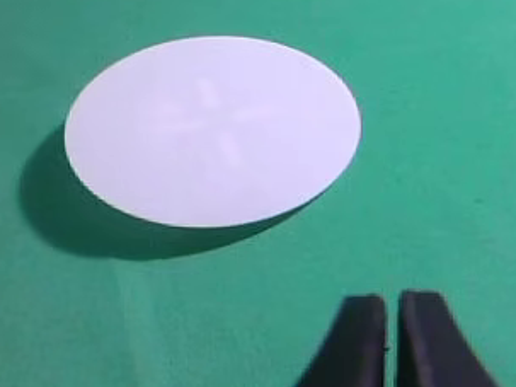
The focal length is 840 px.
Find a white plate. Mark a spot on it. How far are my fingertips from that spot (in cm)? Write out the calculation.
Where the fingertips would meet: pixel (395, 357), depth ~ 12.0 cm
White plate: pixel (200, 132), depth ~ 34.3 cm
Forward = object depth - fingertip depth = 34.3 - 12.0 = 22.3 cm
Right of the fingertips ~ -7.6 cm
Down from the fingertips ~ -3.4 cm
Straight-line distance = sqrt(forward**2 + right**2 + down**2) = sqrt(22.3**2 + (-7.6)**2 + (-3.4)**2) = 23.8 cm
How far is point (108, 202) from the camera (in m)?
0.311
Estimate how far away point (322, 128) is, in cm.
34.6
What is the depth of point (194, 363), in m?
0.267
